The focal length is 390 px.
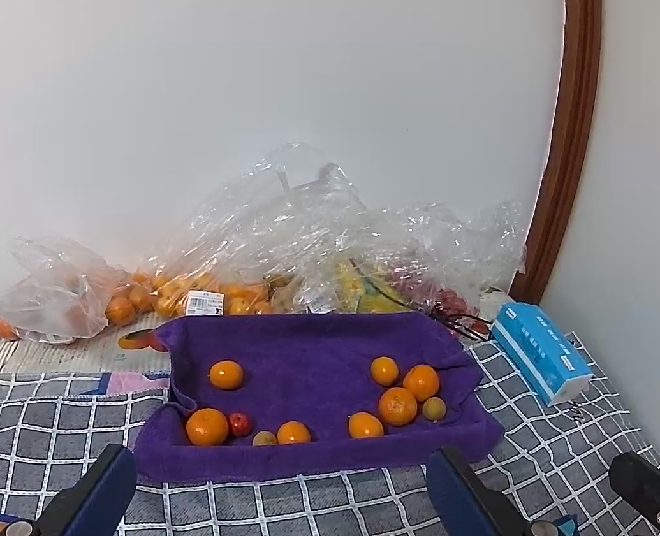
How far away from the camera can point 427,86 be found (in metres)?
0.569

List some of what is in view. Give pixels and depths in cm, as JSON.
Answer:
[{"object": "oranges", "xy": [207, 426], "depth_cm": 32.8}, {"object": "purple towel-lined tray", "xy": [321, 464], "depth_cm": 32.9}]

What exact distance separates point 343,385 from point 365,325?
0.345 ft

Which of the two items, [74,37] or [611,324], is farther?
[611,324]

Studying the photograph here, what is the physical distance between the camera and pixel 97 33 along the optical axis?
395mm

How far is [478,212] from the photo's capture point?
0.698 meters

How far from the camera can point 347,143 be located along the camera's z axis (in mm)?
578

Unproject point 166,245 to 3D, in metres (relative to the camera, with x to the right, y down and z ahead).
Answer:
(-0.234, -0.038, 0.533)

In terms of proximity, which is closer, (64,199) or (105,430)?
(105,430)

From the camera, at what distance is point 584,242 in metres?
0.657

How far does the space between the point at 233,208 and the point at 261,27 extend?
265 mm

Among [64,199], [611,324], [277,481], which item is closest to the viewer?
[277,481]

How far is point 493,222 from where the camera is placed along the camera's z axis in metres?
0.634

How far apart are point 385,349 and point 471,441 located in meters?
0.181

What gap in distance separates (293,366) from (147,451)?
21.0cm

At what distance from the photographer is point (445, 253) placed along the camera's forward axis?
52.2 centimetres

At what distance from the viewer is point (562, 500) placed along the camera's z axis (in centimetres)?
31.5

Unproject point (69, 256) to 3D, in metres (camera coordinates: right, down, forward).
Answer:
(-0.290, -0.025, 0.373)
